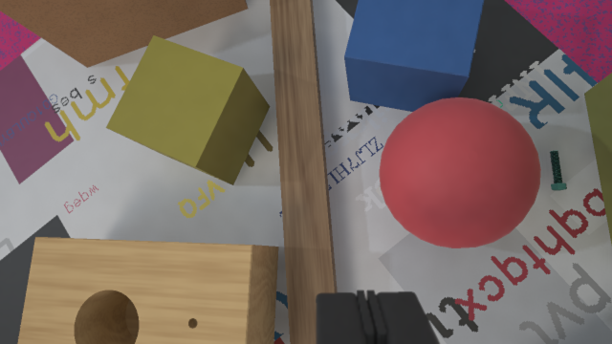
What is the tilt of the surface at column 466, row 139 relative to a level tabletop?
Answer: Approximately 10°.
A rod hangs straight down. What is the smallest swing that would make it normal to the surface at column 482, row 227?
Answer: Approximately 51°.
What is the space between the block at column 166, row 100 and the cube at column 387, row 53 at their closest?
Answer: Approximately 4.7 cm.
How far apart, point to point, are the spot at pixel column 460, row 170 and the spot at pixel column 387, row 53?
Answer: Approximately 6.2 cm.
